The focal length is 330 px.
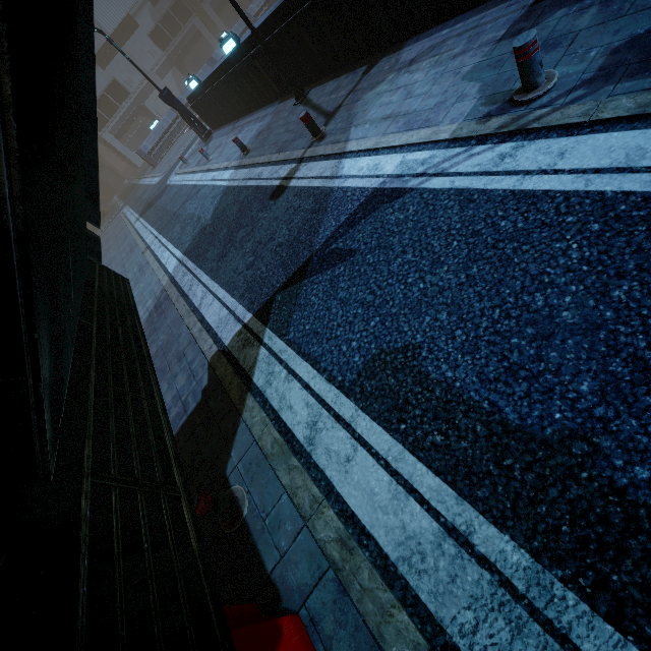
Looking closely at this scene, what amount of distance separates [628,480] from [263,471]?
9.99 feet

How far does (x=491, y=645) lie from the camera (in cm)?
189

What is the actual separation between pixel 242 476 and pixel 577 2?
23.9ft

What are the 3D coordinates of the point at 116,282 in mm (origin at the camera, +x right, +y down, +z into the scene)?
(-2875, -595, 4477)

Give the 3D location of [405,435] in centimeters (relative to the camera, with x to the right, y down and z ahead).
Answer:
(69, 96, 282)

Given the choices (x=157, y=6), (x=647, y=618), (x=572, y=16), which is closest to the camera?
(x=647, y=618)

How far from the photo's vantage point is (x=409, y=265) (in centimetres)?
379

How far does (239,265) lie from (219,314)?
1.23 m

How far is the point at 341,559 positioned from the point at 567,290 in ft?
9.22

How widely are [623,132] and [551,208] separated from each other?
0.91 meters

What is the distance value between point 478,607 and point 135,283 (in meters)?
13.5

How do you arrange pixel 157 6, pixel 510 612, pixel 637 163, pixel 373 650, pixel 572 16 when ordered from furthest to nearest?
pixel 157 6 > pixel 572 16 > pixel 637 163 > pixel 373 650 > pixel 510 612

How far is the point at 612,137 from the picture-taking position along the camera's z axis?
9.84 ft

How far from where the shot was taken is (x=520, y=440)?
2281mm

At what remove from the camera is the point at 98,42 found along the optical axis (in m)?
46.1

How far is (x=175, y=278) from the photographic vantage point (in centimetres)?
963

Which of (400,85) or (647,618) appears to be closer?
(647,618)

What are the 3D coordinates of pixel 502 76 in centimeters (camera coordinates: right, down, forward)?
(242, -339, 444)

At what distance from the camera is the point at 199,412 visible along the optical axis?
16.4 feet

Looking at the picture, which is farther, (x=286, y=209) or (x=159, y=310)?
(x=159, y=310)

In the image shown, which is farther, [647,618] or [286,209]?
[286,209]

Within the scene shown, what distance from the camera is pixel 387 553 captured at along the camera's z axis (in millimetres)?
2490

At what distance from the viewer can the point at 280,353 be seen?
4.54 meters
